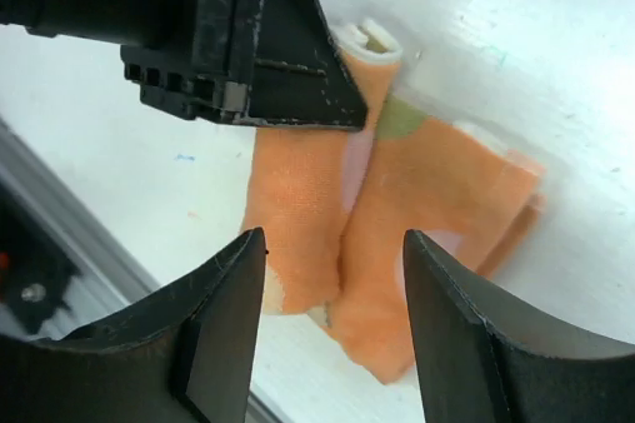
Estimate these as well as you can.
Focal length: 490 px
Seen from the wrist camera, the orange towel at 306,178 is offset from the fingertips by 12 mm left.
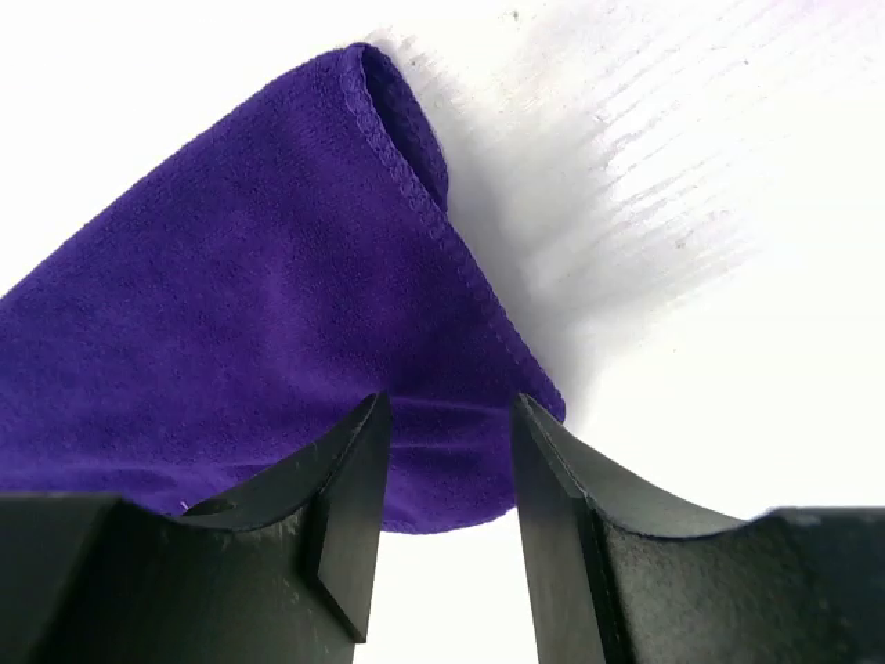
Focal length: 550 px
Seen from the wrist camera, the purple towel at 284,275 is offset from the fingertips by 46 mm left.
